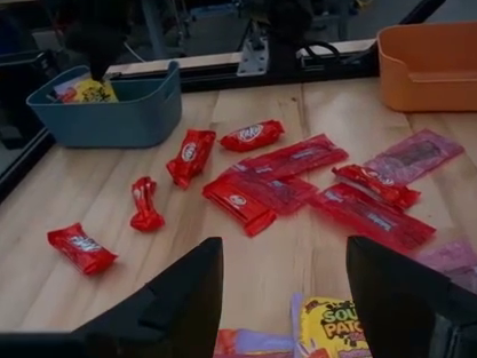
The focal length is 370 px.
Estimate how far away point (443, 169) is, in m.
0.406
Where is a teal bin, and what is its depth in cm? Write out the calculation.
Position in the image: (134, 122)
Opposite edges: (35, 110), (181, 103)
Span in the image = √((181 - 35)² + (110 - 103)²) = 146 px
Real span ≈ 20.0 cm
Distance from the camera = focal length × real span / span in the image = 370 × 20.0 / 146 = 50.7 cm
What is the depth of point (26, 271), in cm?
36.9
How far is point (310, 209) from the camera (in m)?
0.384
